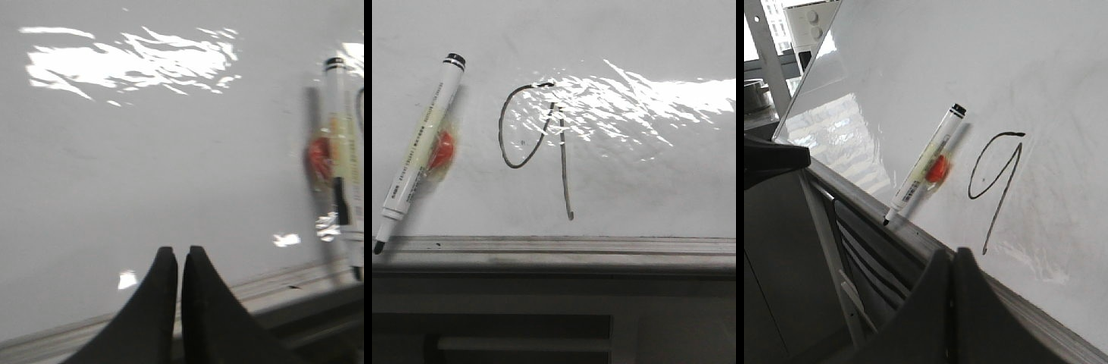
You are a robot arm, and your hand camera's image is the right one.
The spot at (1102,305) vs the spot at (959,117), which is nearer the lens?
the spot at (1102,305)
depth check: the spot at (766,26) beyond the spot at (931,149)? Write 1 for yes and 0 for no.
1
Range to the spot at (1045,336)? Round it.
around 23cm
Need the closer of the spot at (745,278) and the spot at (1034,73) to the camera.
the spot at (1034,73)
